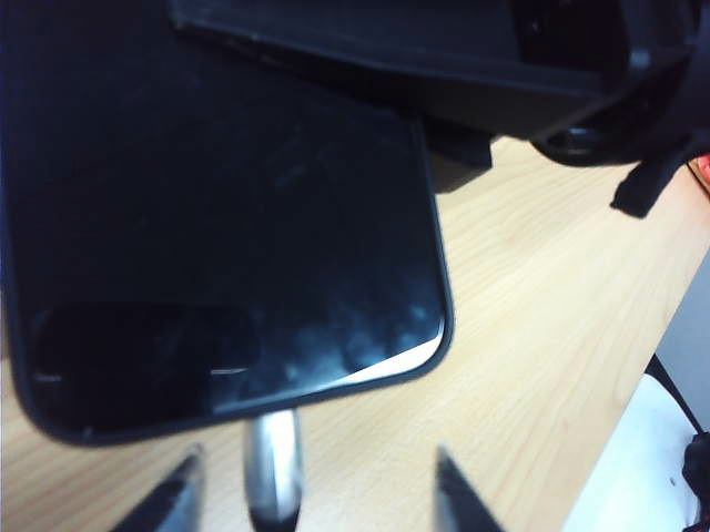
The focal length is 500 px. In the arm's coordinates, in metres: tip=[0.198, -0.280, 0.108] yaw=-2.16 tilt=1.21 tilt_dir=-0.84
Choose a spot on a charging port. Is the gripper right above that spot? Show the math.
Charging port: pixel (261, 407)
Going straight down, the gripper lands at: (314, 469)
Gap right in the picture ≈ -0.014 m
Gap up in the picture ≈ 0.008 m
Picture right, in the arm's axes = (cos(yaw), sin(yaw)) = (cos(-2.16), sin(-2.16)) = (-0.556, -0.831)
Picture up, in the arm's axes = (-sin(yaw), cos(yaw)) = (0.831, -0.556)
Move = gap right * picture right + gap up * picture up = -0.014 * (-0.556, -0.831) + 0.008 * (0.831, -0.556) = (0.014, 0.007) m
New position = tip + move = (0.198, -0.280) + (0.014, 0.007) = (0.212, -0.273) m
Distance to move = sqrt(0.014^2 + 0.007^2) = 0.016 m
Lined up (within 0.02 m)? 0.016 < 0.02, so yes
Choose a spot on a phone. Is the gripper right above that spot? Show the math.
Phone: pixel (223, 211)
Going straight down, the gripper lands at: (314, 469)
Gap right in the picture ≈ -0.031 m
Gap up in the picture ≈ 0.038 m
Picture right, in the arm's axes = (cos(yaw), sin(yaw)) = (cos(-2.16), sin(-2.16)) = (-0.556, -0.831)
Picture up, in the arm's axes = (-sin(yaw), cos(yaw)) = (0.831, -0.556)
Move = gap right * picture right + gap up * picture up = -0.031 * (-0.556, -0.831) + 0.038 * (0.831, -0.556) = (0.049, 0.005) m
New position = tip + move = (0.198, -0.280) + (0.049, 0.005) = (0.247, -0.275) m
Distance to move = sqrt(0.049^2 + 0.005^2) = 0.049 m
Lined up (within 0.02 m)? 0.049 >= 0.02, so no
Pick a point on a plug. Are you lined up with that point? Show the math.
Plug: pixel (275, 467)
Going straight down, the gripper lands at: (314, 469)
Gap right in the picture ≈ -0.009 m
Gap up in the picture ≈ -0.001 m
Picture right, in the arm's axes = (cos(yaw), sin(yaw)) = (cos(-2.16), sin(-2.16)) = (-0.556, -0.831)
Picture up, in the arm's axes = (-sin(yaw), cos(yaw)) = (0.831, -0.556)
Move = gap right * picture right + gap up * picture up = -0.009 * (-0.556, -0.831) + (-0.001) * (0.831, -0.556) = (0.004, 0.008) m
New position = tip + move = (0.198, -0.280) + (0.004, 0.008) = (0.202, -0.272) m
Distance to move = sqrt(0.004^2 + 0.008^2) = 0.009 m
Lined up (within 0.02 m)? 0.009 < 0.02, so yes
